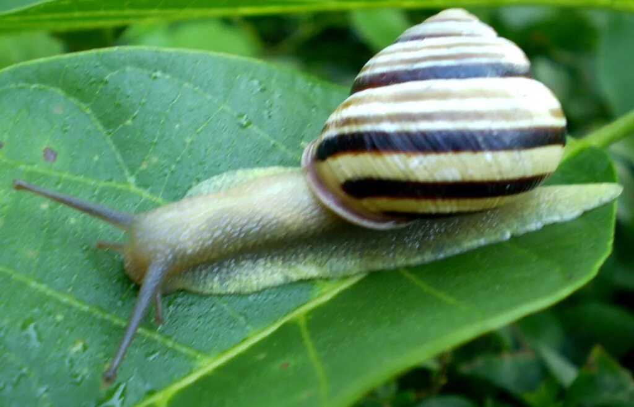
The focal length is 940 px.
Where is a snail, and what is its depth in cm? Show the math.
Position in the image: (368, 178)
Edge pixels: (129, 275), (559, 106)
Size in pixels = √((559 - 129)² + (275 - 106)²) = 462 px
Actual size ≈ 3.9 cm
Distance from the camera = focal length · actual size / size in pixels = 940 · 3.9 / 462 = 7.9 cm
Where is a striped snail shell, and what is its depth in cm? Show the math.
Position in the image: (438, 129)
Edge pixels: (310, 182), (542, 85)
Size in pixels = √((542 - 310)² + (182 - 85)²) = 251 px
Actual size ≈ 2.1 cm
Distance from the camera = focal length · actual size / size in pixels = 940 · 2.1 / 251 = 7.9 cm
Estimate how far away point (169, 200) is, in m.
0.080
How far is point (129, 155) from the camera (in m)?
0.078
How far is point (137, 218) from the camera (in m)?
0.077
